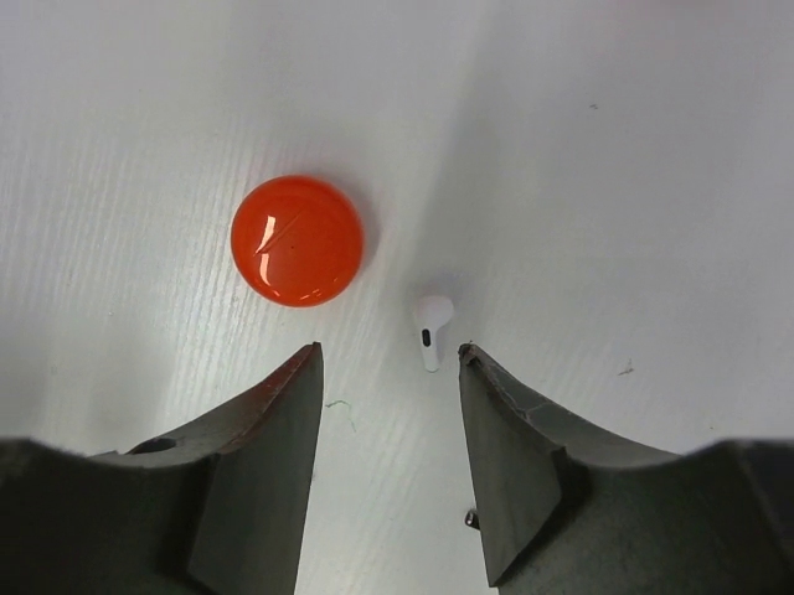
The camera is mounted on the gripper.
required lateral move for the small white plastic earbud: right
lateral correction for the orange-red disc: left
